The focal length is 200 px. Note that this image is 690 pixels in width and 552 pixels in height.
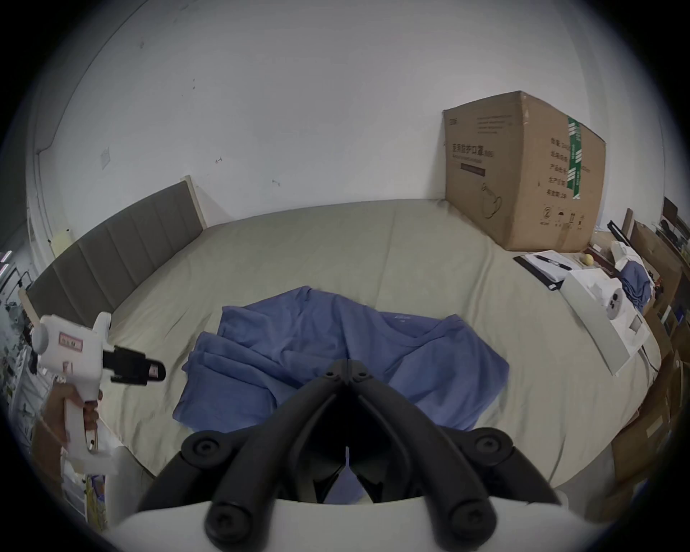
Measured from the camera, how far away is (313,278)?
0.487 metres

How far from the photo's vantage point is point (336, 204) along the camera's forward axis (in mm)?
1031

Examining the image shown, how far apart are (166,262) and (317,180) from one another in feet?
2.906

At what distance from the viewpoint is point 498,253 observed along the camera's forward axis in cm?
49.4

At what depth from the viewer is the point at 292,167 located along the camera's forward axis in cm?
95.4

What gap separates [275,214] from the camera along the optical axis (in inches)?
40.09

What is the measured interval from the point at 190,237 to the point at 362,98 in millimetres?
1206

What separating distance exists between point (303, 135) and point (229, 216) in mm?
658

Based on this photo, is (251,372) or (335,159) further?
(335,159)

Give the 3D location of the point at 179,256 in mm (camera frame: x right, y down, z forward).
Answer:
(-811, -100, 787)

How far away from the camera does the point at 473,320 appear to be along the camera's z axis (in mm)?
321

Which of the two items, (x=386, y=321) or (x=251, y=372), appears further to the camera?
(x=386, y=321)

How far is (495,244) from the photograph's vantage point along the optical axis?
54.4 centimetres

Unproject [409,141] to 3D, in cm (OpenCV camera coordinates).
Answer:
(32.3, -67.6, 85.1)

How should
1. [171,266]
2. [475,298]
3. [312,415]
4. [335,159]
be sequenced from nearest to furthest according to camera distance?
[312,415] < [475,298] < [171,266] < [335,159]

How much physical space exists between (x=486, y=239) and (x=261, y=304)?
0.700 m

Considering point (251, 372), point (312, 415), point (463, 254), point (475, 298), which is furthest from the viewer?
point (463, 254)

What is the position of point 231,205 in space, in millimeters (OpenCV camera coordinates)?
(-690, -432, 1073)

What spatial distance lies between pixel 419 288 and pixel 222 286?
20.10 inches

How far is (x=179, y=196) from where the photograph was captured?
0.877 m

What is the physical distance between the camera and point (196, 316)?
0.412 m

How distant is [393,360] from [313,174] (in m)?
0.984

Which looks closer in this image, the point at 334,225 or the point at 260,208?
the point at 334,225
